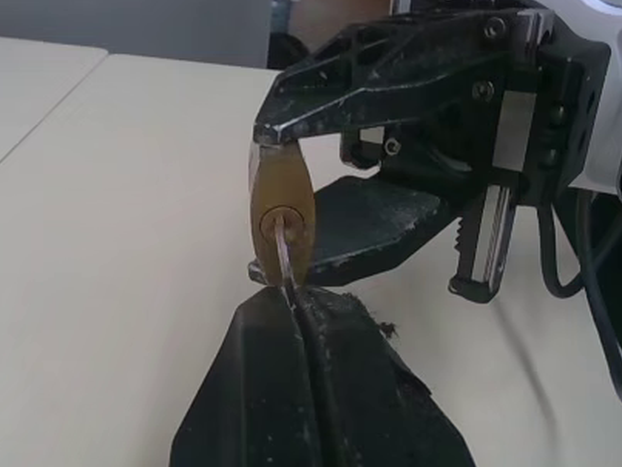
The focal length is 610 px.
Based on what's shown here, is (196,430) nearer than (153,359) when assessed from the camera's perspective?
Yes

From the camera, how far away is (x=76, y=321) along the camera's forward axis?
0.928 ft

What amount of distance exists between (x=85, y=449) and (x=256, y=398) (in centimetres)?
19.0

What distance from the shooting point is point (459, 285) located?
0.614ft

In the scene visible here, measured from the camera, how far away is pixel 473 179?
0.534 feet

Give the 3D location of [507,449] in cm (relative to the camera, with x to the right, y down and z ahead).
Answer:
(8.5, 9.5, 27.4)

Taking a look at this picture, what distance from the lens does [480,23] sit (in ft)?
0.46

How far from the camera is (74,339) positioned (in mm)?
273

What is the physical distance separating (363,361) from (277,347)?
1.1 cm

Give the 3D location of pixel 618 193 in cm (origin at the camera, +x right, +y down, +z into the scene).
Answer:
(7.7, -1.0, 16.2)

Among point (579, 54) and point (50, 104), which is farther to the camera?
point (50, 104)

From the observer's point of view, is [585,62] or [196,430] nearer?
[196,430]

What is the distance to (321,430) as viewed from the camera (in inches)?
2.56

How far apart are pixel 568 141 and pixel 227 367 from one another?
0.11 meters

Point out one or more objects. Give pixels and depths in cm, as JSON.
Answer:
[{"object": "padlock", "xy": [281, 198], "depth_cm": 10.2}]

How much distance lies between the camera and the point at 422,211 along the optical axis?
0.525 feet

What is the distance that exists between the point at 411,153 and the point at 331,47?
5.4 cm

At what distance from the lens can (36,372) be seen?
25.2 cm
